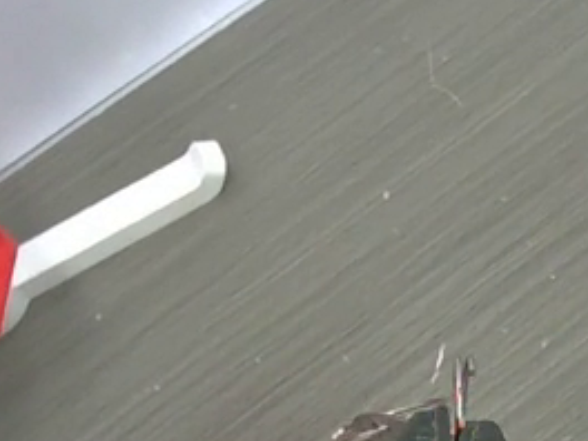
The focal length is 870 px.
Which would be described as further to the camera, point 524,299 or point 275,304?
point 275,304

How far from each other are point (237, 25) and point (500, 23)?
199mm

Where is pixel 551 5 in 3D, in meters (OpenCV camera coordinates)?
(0.174, -0.146, 0.593)

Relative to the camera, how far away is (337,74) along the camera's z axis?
0.628 m

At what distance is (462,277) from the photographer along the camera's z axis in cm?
51.0

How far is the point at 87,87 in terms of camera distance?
69.6cm

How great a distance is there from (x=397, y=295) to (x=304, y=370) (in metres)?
0.071

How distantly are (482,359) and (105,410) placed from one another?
23.4 cm

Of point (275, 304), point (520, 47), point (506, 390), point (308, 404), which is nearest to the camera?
point (506, 390)

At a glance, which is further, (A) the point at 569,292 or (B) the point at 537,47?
(B) the point at 537,47

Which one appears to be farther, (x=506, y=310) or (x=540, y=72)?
(x=540, y=72)

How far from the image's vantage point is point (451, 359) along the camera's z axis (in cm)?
48.5

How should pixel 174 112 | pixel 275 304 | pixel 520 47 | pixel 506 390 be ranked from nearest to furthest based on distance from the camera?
1. pixel 506 390
2. pixel 275 304
3. pixel 520 47
4. pixel 174 112

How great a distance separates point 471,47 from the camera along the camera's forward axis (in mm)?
598

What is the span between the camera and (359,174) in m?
0.576

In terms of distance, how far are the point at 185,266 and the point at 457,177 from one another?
7.28 inches

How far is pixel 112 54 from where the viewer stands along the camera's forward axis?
27.28 inches

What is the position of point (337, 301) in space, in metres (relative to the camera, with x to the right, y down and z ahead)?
(0.027, 0.049, 0.533)

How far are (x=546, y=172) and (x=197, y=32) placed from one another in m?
0.299

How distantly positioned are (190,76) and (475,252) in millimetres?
269

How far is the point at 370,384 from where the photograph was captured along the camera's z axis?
0.496m

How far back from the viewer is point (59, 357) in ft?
1.924

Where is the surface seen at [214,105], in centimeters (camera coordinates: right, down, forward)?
(-5.3, -7.9, 65.3)
